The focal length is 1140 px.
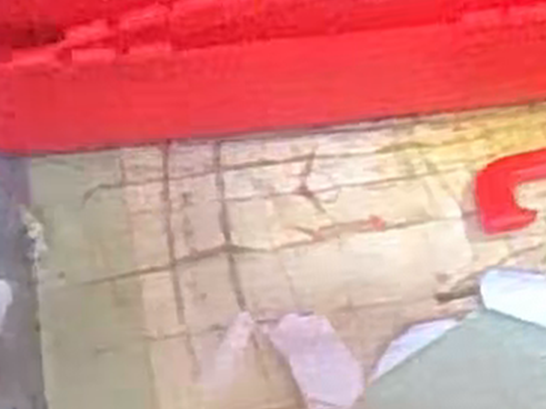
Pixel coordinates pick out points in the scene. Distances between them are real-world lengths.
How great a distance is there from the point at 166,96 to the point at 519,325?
0.643 ft

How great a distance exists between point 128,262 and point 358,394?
0.429ft

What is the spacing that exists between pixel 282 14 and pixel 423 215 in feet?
0.393

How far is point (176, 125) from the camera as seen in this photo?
1.854 ft

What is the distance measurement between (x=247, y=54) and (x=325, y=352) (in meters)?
0.142

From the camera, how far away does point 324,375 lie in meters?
0.469

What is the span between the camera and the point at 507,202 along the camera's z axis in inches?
21.44

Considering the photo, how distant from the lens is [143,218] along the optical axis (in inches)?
21.60

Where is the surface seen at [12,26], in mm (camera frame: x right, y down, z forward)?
(-113, -77, 501)

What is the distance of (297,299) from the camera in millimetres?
511

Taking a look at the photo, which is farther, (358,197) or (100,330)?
(358,197)

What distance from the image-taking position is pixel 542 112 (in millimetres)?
594

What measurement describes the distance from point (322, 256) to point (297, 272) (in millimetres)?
16

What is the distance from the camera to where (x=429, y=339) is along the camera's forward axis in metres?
0.489

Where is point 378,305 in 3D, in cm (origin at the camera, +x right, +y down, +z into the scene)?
(4.7, 4.5, 50.6)

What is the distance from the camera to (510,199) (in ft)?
1.790

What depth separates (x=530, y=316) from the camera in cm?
49.9

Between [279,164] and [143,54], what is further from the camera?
[279,164]

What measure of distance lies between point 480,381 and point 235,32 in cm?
18.7

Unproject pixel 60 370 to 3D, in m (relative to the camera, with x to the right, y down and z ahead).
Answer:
(-0.089, 0.070, 0.488)
